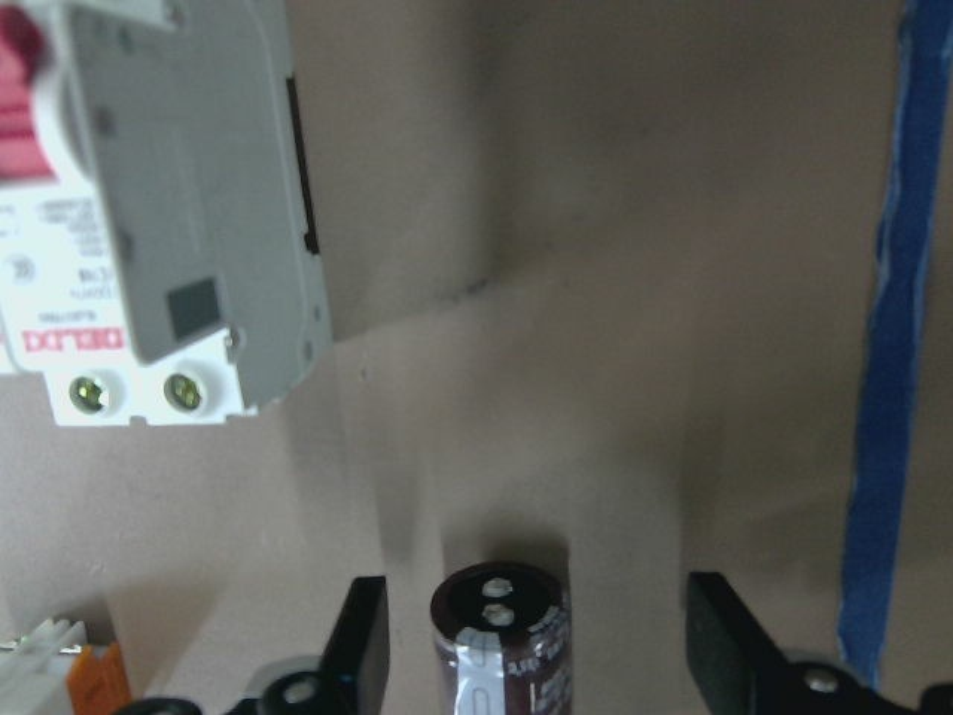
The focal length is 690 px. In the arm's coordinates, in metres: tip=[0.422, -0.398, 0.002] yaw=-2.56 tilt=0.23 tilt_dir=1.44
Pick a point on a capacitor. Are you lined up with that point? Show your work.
Capacitor: pixel (502, 645)
Going straight down, the gripper lands at: (533, 607)
Error right in the picture ≈ -0.005 m
Error up in the picture ≈ 0.006 m (as if seen from straight overhead; perspective puts the point's pixel below the landing spot)
Picture right, in the arm's axes = (cos(yaw), sin(yaw)) = (cos(-2.56), sin(-2.56)) = (-0.836, -0.549)
Picture up, in the arm's axes = (-sin(yaw), cos(yaw)) = (0.549, -0.836)
Move = error right * picture right + error up * picture up = -0.005 * (-0.836, -0.549) + 0.006 * (0.549, -0.836) = (0.007, -0.002) m
Goal = tip + move = (0.422, -0.398) + (0.007, -0.002) = (0.429, -0.400) m
Length of the move = sqrt(0.007^2 + (-0.002)^2) = 0.007 m
Lined up (within 0.02 m)? 0.007 < 0.02, so yes
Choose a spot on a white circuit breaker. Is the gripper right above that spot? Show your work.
White circuit breaker: pixel (166, 209)
Going straight down, the gripper lands at: (533, 607)
Error right in the picture ≈ -0.048 m
Error up in the picture ≈ 0.094 m
Picture right, in the arm's axes = (cos(yaw), sin(yaw)) = (cos(-2.56), sin(-2.56)) = (-0.836, -0.549)
Picture up, in the arm's axes = (-sin(yaw), cos(yaw)) = (0.549, -0.836)
Move = error right * picture right + error up * picture up = -0.048 * (-0.836, -0.549) + 0.094 * (0.549, -0.836) = (0.092, -0.052) m
Goal = tip + move = (0.422, -0.398) + (0.092, -0.052) = (0.514, -0.450) m
Length of the move = sqrt(0.092^2 + (-0.052)^2) = 0.106 m
Lined up (within 0.02 m)? 0.106 >= 0.02, so no
